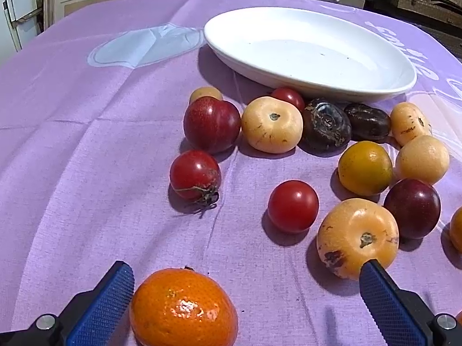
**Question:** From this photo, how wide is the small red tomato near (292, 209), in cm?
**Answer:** I'd put it at 2.8 centimeters.

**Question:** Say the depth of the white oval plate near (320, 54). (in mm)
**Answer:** The depth is 328 millimeters.

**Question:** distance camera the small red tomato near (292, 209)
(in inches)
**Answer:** Looks like 6.0 inches.

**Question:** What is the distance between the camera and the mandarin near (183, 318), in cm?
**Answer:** Approximately 9.4 centimeters.

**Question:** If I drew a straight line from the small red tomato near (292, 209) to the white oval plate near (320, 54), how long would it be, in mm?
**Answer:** roughly 262 millimeters

